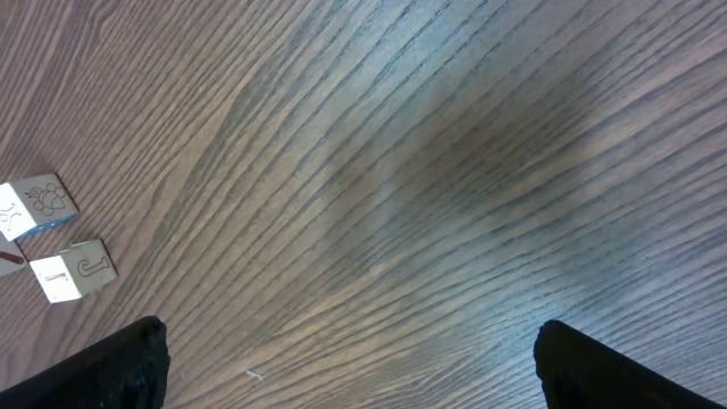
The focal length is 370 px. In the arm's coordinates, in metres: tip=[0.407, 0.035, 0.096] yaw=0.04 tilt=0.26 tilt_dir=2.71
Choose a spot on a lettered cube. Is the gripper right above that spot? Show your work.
Lettered cube: pixel (74, 272)
Spot straight below the gripper: (407, 210)
Error right in the image ~ -0.207 m
Error up in the image ~ -0.052 m
Image right, in the arm's axes = (cos(yaw), sin(yaw)) = (cos(0.04), sin(0.04)) = (0.999, 0.040)
Image up, in the arm's axes = (-sin(yaw), cos(yaw)) = (-0.040, 0.999)
Move = error right * image right + error up * image up = -0.207 * (0.999, 0.040) + (-0.052) * (-0.040, 0.999) = (-0.205, -0.060) m
New position = tip + move = (0.407, 0.035) + (-0.205, -0.060) = (0.202, -0.025) m
Length of the move = sqrt((-0.205)**2 + (-0.060)**2) = 0.214 m
Lined up (within 0.02 m)? 0.214 >= 0.02, so no
